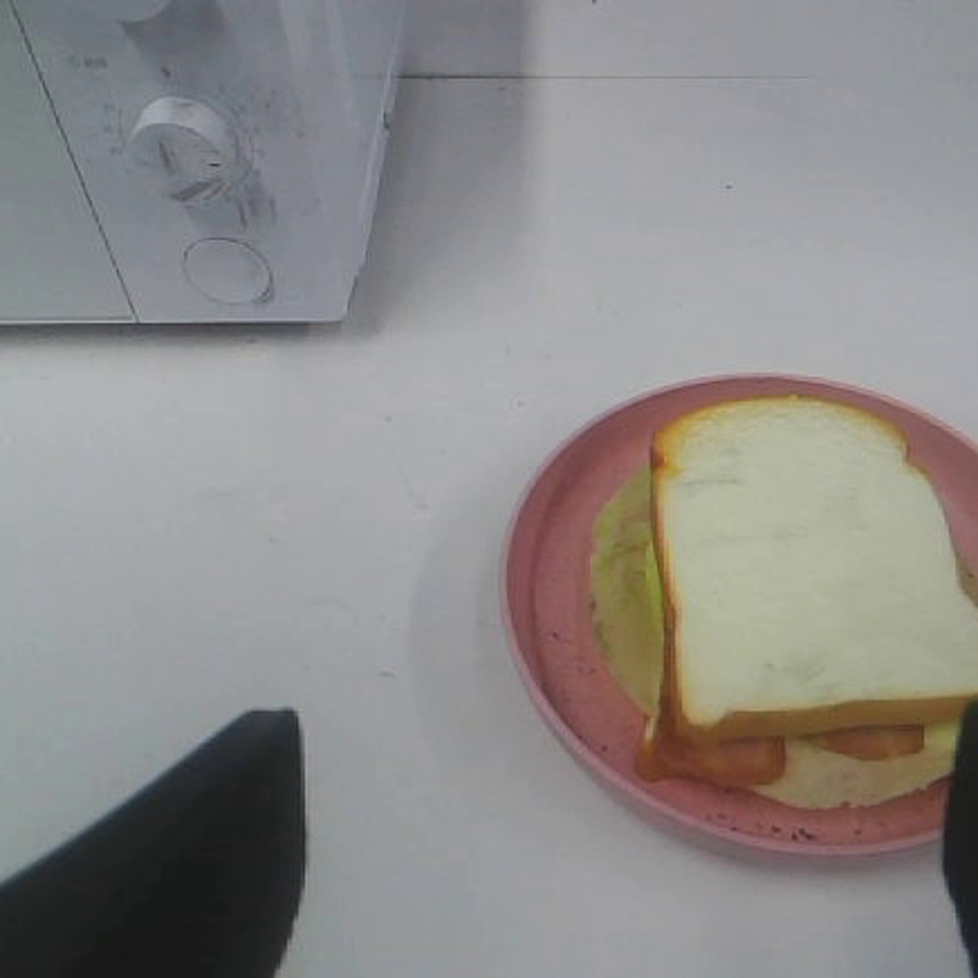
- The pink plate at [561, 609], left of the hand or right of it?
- Left.
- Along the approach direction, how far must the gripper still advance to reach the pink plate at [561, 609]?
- Approx. 27.7 centimetres.
